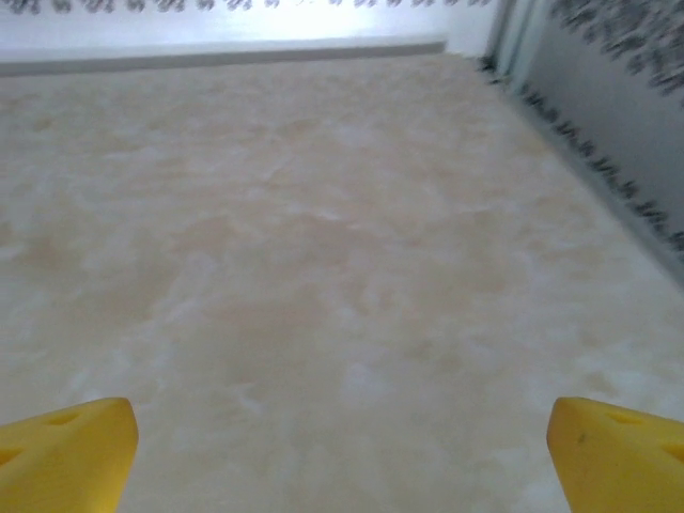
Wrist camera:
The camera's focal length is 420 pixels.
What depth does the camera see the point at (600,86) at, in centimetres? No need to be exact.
36 cm
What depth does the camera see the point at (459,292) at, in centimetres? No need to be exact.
22 cm
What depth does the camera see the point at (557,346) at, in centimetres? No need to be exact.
20 cm
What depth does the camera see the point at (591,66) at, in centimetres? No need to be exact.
37 cm
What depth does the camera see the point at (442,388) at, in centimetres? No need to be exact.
19 cm
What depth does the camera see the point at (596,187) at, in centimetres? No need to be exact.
29 cm
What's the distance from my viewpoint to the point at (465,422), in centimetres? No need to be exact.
18 cm
